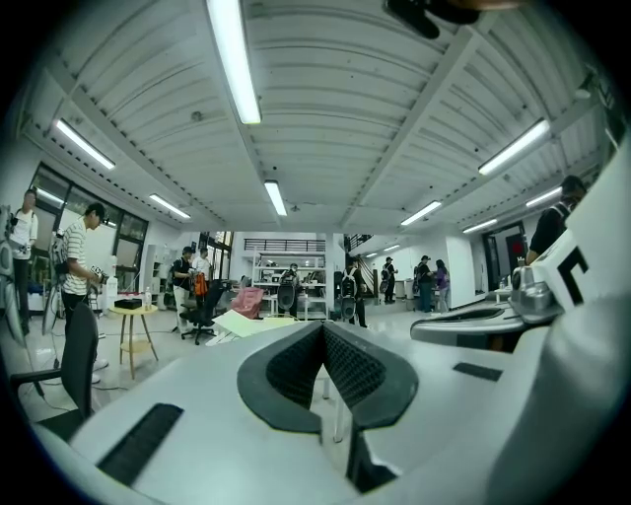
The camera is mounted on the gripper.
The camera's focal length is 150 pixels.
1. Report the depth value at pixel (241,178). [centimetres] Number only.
214
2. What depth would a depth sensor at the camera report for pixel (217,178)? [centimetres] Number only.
205
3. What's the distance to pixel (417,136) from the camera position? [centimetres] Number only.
133
